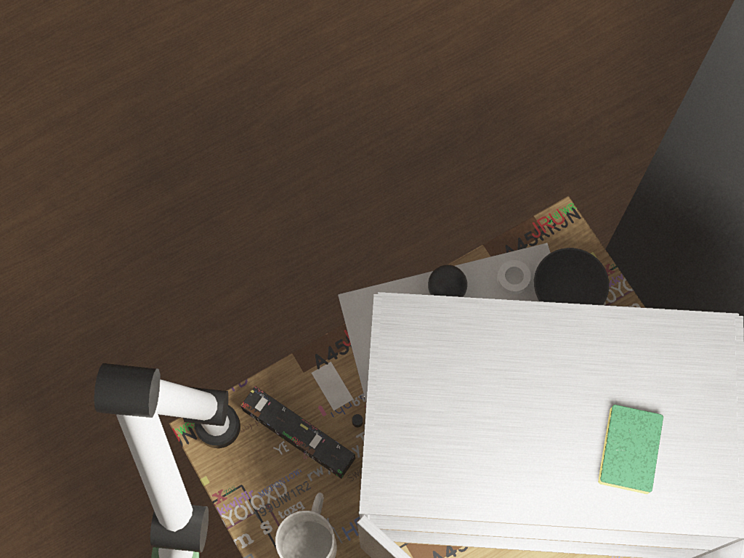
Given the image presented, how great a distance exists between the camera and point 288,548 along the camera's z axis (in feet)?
6.661

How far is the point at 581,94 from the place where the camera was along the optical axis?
10.329ft

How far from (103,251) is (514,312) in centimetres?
149.3

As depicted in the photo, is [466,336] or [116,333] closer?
[466,336]

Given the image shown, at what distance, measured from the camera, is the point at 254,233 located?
119.72 inches

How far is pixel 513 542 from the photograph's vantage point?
79.60 inches

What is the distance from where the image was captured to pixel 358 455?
6.821 feet

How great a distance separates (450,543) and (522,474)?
13.30 inches

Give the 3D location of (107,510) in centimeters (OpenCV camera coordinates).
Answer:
(-59.1, 51.8, 284.2)

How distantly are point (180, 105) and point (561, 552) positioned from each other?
5.303 feet

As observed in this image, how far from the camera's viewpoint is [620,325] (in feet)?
5.892

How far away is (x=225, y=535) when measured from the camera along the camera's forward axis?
282.4 centimetres

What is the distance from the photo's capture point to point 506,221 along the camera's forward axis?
3046 millimetres

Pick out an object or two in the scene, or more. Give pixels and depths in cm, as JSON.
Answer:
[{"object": "bowl", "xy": [571, 278], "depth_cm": 216.4}, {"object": "mug", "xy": [306, 534], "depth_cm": 203.7}]

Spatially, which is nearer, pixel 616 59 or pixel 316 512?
pixel 316 512

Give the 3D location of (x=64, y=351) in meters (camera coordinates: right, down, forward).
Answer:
(-0.716, 0.168, 2.955)

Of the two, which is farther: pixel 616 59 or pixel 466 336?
pixel 616 59

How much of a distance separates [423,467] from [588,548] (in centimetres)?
42.8
